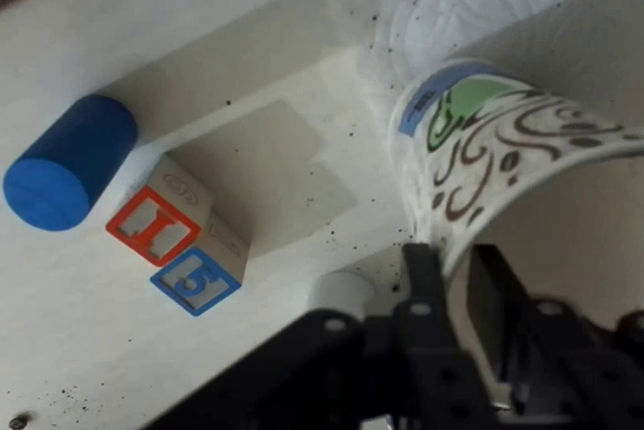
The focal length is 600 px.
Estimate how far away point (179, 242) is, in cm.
24.6
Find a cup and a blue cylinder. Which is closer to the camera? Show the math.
Cup: at (507, 188), depth ≈ 14.4 cm
Blue cylinder: at (59, 175), depth ≈ 19.7 cm
Compare the depths: 14.4 < 19.7
Closer: cup
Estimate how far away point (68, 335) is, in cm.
31.1
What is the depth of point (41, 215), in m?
0.205
